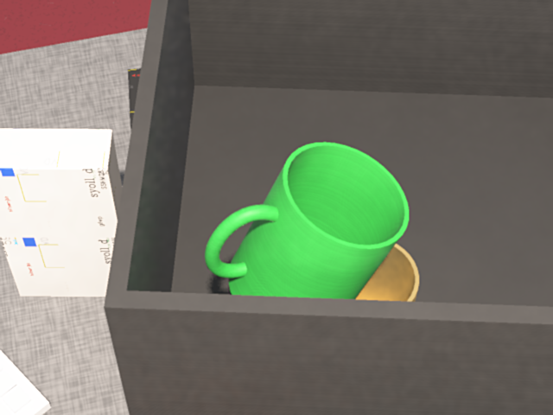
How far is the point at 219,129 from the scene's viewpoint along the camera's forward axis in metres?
1.02

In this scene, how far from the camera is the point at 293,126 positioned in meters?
1.02

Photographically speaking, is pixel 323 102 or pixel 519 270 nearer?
pixel 519 270

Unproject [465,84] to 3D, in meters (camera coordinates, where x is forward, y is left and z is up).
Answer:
(1.039, -0.186, 0.121)

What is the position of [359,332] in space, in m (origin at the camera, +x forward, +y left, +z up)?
(0.665, -0.052, -0.079)

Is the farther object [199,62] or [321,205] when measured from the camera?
[199,62]

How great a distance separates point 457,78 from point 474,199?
5.21 inches

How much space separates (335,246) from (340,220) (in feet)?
0.34

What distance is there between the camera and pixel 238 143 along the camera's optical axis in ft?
3.32

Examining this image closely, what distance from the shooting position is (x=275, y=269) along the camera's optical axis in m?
0.70

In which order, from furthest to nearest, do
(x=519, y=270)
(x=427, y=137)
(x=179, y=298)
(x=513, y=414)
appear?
(x=427, y=137)
(x=519, y=270)
(x=513, y=414)
(x=179, y=298)

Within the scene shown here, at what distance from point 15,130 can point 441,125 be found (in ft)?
1.41

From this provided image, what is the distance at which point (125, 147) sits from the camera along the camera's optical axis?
101.1cm

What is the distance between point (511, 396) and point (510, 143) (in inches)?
13.83

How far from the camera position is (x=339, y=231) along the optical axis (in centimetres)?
77.5

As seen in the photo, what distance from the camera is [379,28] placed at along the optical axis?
0.98 meters

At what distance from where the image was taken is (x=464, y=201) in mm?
973
